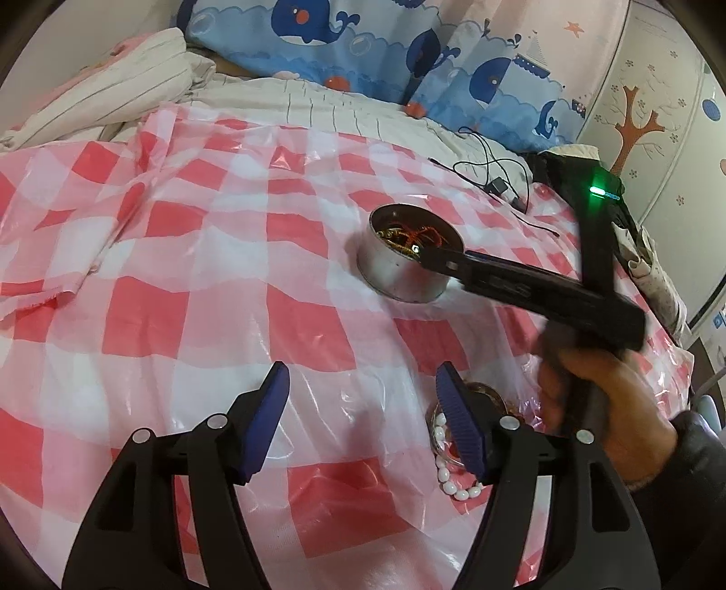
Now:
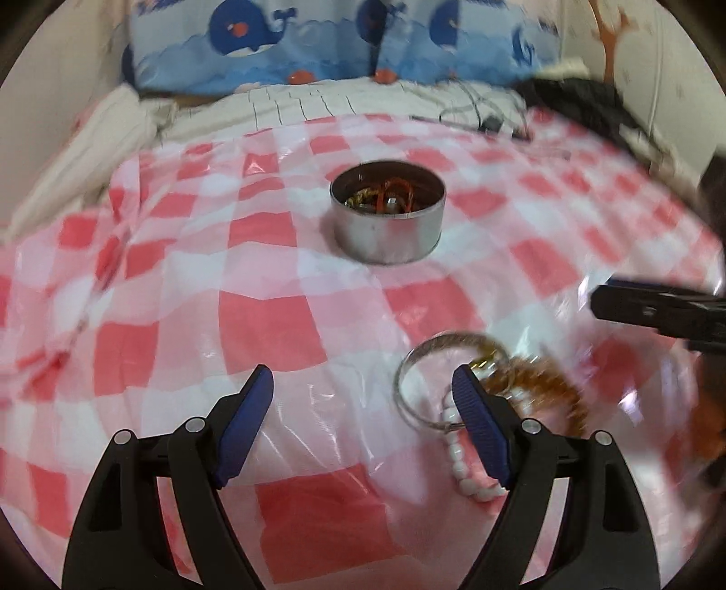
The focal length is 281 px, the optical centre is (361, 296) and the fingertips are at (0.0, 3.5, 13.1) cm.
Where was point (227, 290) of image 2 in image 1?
[266, 282]
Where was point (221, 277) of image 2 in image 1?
[260, 267]
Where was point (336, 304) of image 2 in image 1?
[360, 321]
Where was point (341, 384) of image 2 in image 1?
[365, 390]
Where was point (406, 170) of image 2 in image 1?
[435, 221]
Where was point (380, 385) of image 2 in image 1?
[396, 397]
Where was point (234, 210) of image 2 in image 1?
[267, 202]
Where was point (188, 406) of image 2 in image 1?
[219, 387]
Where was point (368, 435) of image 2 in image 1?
[386, 434]
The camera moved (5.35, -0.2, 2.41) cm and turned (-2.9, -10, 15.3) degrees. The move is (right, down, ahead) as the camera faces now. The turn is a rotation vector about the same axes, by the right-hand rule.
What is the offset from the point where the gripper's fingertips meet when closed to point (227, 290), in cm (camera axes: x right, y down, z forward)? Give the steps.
Match in image 1: (266, 282)
Lens distortion: too large to triangulate
Estimated depth ~ 15.5 cm
Right of the camera ~ -8.0 cm
Down from the camera ~ -0.3 cm
Offset = (right, down, depth) - fingertips = (-8.0, -0.3, 15.5) - (0.0, 3.5, 13.1) = (-8.0, -3.8, 2.4) cm
Is that point where the fingertips would close? no
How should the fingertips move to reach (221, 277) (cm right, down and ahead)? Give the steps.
Match in image 1: (260, 267)
Lens distortion: too large to triangulate
Estimated depth ~ 16.4 cm
Right of the camera ~ -9.0 cm
Down from the camera ~ -1.2 cm
Offset = (right, down, depth) - fingertips = (-9.0, -1.2, 16.4) - (0.0, 3.5, 13.1) = (-9.0, -4.7, 3.3) cm
Is that point where the fingertips would close? no
